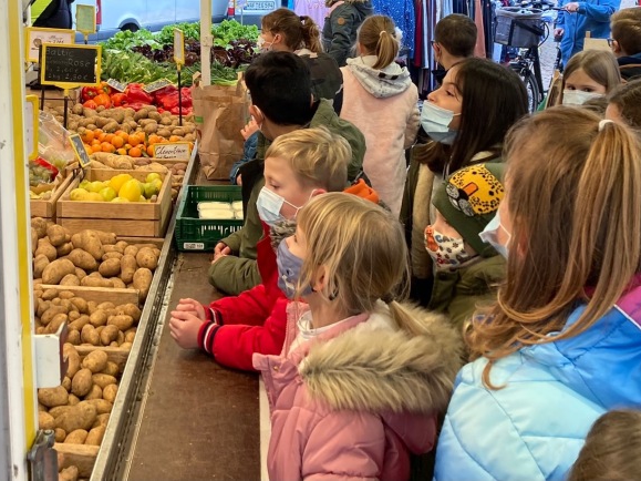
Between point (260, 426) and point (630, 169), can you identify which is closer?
point (630, 169)

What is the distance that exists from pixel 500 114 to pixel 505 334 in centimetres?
167

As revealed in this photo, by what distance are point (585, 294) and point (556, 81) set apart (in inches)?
158

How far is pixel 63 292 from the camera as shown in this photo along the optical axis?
10.8ft

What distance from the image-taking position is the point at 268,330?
8.25 feet

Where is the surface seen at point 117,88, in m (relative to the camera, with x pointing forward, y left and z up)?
(6.76, 1.54, 1.16)

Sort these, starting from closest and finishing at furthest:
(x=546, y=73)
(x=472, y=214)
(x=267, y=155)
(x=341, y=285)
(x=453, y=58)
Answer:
(x=341, y=285) < (x=472, y=214) < (x=267, y=155) < (x=453, y=58) < (x=546, y=73)

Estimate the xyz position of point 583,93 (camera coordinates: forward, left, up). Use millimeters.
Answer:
(4263, -1280, 713)

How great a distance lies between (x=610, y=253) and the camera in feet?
4.78

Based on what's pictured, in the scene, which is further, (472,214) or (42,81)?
(42,81)

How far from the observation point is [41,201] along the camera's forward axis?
3.88 m

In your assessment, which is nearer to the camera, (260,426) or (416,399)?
(416,399)

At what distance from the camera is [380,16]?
5.50 metres

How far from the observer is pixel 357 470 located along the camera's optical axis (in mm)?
1708

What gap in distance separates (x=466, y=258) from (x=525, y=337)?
0.83m

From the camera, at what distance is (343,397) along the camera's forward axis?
5.52 feet

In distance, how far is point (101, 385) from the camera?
2716mm

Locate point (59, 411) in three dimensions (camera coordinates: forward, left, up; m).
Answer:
(2.55, 0.75, -0.49)

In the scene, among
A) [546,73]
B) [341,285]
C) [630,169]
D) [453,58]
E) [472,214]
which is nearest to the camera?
[630,169]

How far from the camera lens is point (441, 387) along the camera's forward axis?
5.74 feet

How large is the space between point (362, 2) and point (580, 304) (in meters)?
7.11

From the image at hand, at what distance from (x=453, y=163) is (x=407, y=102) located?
2060mm

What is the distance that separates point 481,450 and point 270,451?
0.58m
